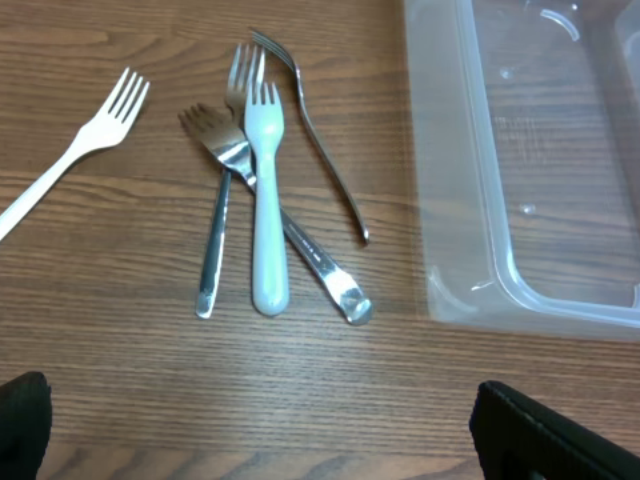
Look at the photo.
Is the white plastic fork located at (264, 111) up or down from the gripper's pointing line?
Up
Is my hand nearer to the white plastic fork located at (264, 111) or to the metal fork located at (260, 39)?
The white plastic fork
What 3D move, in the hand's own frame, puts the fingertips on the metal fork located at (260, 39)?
Left 0.002 m / up 0.065 m / forward 0.297 m
